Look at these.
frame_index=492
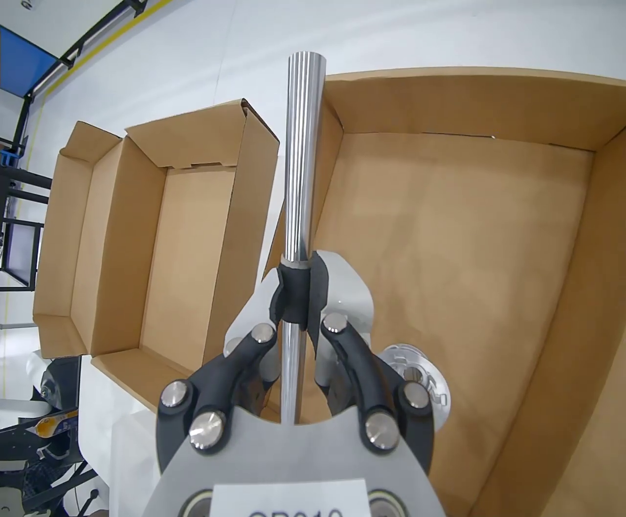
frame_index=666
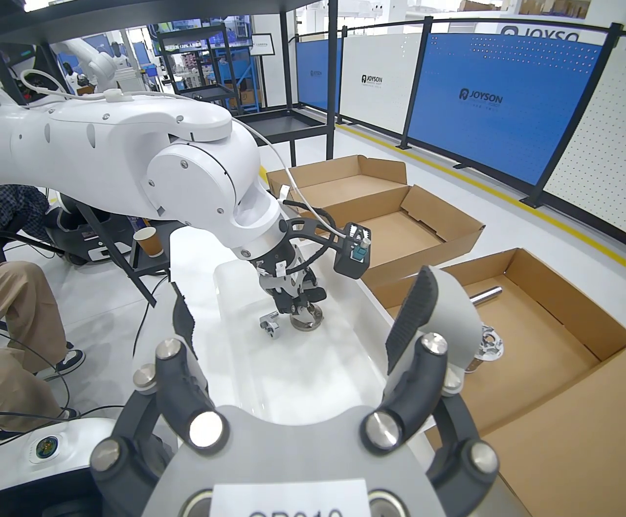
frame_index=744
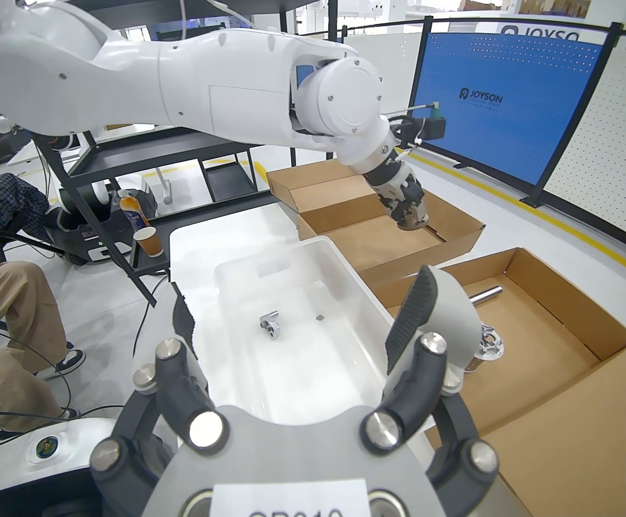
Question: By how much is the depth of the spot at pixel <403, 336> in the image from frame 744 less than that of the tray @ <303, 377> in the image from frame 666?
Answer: 9.0 in

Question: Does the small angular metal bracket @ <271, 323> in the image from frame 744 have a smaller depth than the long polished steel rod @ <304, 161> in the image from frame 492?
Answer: nope

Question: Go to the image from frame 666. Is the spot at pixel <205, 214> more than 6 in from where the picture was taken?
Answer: yep

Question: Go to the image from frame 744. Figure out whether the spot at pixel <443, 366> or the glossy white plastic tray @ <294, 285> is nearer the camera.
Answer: the spot at pixel <443, 366>

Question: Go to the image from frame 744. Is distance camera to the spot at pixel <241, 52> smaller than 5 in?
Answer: nope

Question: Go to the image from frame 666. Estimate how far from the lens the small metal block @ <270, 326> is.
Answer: roughly 14.4 in

